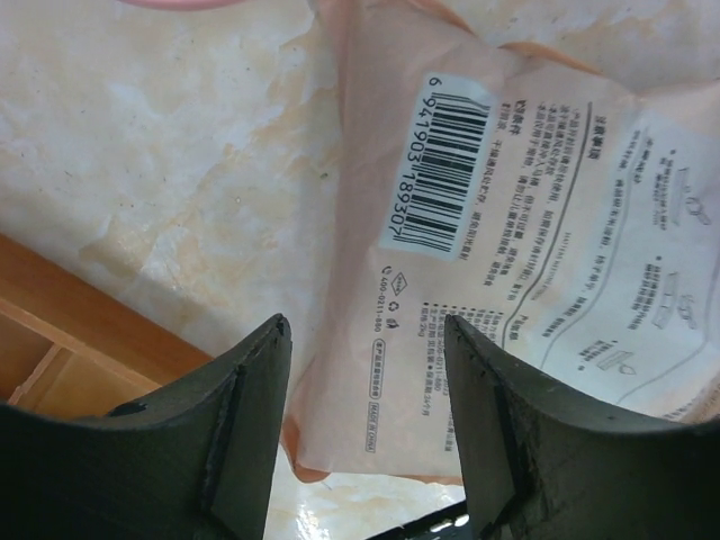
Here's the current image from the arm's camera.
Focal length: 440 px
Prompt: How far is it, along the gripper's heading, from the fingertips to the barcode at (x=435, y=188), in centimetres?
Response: Approximately 5.4 centimetres.

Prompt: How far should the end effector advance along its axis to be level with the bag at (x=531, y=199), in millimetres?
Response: The bag at (x=531, y=199): 49 millimetres.

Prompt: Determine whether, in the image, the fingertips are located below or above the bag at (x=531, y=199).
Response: The fingertips appear below the bag at (x=531, y=199) in the image.

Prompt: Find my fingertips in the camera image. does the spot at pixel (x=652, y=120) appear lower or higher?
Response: In the camera image, the spot at pixel (x=652, y=120) appears higher than the fingertips.

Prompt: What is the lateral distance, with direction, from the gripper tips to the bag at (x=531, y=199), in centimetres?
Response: Roughly 6.3 centimetres to the right for the bag at (x=531, y=199).

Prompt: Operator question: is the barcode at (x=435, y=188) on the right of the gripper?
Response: yes

